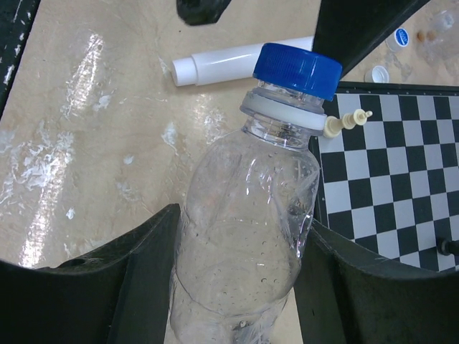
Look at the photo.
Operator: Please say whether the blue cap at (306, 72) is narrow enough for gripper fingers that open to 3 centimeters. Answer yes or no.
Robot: yes
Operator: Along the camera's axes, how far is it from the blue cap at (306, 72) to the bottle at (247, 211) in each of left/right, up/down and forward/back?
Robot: left 1.8 centimeters, down 4.5 centimeters, forward 0.8 centimeters
